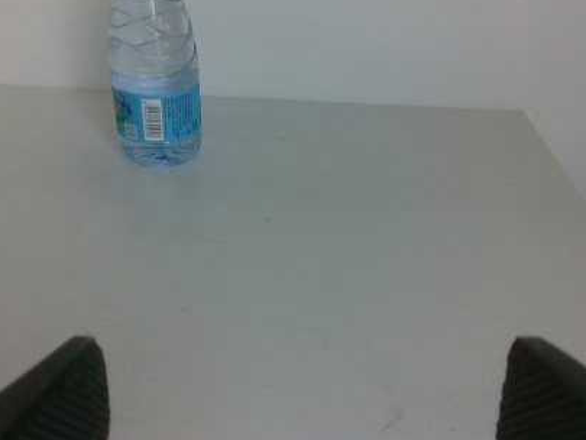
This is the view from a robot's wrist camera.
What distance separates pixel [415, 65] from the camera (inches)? 24.6 inches
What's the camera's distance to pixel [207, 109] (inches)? 24.7 inches
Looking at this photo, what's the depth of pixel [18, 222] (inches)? 17.3 inches
